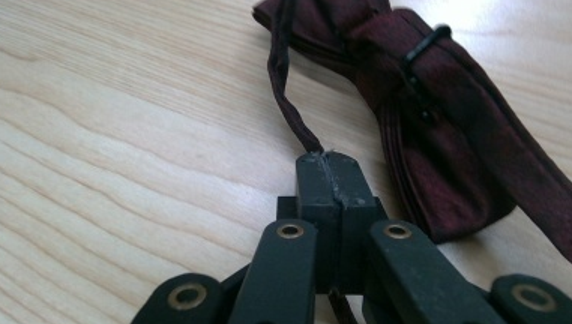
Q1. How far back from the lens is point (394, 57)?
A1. 0.092 m

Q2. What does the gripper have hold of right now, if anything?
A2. A thin dark fabric strap.

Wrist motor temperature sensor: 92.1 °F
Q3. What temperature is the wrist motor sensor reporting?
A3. 92.1 °F

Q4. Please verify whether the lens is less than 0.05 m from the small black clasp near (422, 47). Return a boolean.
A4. False

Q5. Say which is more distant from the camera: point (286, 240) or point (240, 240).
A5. Point (240, 240)

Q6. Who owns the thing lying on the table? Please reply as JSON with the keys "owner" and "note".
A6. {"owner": null, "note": "The photo doesn't show who owns it, so I can't tell."}

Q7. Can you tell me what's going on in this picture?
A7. A black robotic gripper is closed on a thin strap attached to a dark maroon bow tie lying on a light wood-grain surface.

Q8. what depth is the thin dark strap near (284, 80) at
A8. 0.130 m

